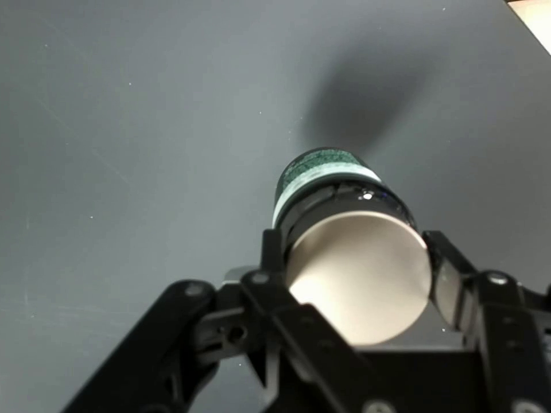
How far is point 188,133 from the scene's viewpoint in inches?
14.00

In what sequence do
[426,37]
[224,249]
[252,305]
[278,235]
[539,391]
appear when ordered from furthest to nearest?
1. [224,249]
2. [426,37]
3. [278,235]
4. [252,305]
5. [539,391]

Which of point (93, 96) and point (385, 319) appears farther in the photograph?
point (93, 96)

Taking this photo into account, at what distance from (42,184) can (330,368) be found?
38.4 cm

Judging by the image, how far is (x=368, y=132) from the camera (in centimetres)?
34.0

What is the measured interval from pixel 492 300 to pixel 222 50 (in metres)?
0.281

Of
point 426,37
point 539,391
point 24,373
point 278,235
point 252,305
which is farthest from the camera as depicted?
point 24,373

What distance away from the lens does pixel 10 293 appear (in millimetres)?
437

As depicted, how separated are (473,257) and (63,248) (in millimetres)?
382

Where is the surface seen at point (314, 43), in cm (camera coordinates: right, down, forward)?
(2.9, -12.4, 31.9)

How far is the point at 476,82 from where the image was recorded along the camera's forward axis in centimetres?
31.8

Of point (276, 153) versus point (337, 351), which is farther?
point (276, 153)

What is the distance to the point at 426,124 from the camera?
33.3 cm

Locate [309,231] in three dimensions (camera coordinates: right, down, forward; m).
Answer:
(0.012, 0.009, 0.151)

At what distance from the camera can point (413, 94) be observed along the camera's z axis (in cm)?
32.6

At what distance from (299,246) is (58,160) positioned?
308mm

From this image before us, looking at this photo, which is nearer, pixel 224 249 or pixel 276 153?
pixel 276 153

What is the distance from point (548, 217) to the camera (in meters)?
0.352

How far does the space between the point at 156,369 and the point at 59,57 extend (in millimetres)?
335

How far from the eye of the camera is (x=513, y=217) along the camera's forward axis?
1.162 feet

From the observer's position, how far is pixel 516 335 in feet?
0.298

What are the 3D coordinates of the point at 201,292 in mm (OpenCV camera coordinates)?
(-20, 23, 114)

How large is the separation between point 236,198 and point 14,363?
33.6 cm
